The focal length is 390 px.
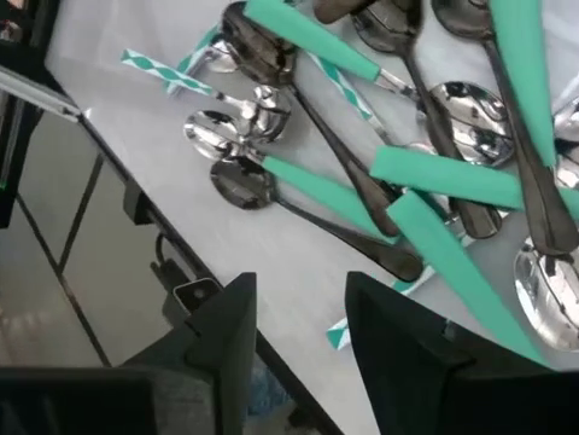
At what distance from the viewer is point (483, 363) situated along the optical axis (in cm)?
6.1

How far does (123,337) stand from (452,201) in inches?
79.66

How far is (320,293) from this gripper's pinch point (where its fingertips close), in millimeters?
171

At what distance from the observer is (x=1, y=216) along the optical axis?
1.941 ft

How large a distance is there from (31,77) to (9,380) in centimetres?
57.5

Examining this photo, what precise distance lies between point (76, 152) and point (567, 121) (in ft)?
7.63

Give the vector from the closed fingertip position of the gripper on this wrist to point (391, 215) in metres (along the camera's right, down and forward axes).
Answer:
(0.053, -0.020, 0.108)

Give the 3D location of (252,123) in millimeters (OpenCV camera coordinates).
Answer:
(-28, -70, 291)

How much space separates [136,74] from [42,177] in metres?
2.42

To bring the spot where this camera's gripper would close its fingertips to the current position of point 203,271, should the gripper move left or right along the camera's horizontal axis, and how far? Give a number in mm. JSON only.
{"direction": "left", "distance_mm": 79}

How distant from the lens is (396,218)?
0.22 meters

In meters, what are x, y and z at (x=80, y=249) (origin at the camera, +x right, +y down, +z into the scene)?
(-1.182, 0.181, 2.112)

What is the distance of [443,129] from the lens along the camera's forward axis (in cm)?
21.9

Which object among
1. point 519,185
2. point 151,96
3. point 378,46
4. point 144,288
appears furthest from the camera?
point 144,288

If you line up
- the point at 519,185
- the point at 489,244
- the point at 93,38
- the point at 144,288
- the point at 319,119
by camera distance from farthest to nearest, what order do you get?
the point at 144,288
the point at 93,38
the point at 319,119
the point at 489,244
the point at 519,185

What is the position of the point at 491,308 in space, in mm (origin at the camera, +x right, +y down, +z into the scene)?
(101, 46, 203)

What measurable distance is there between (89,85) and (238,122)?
250 millimetres

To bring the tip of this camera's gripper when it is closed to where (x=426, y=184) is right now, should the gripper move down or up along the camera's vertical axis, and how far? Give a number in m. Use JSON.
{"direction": "up", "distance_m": 0.036}

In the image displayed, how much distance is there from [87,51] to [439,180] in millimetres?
428

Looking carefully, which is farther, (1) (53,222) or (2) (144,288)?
(1) (53,222)

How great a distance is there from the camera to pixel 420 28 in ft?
0.76

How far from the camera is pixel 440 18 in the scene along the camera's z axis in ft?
0.72

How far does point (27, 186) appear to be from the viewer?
2489 mm

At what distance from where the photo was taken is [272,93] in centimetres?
28.7

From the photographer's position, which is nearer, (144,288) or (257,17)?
(257,17)

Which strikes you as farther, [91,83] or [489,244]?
[91,83]

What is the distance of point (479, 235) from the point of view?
0.21 meters
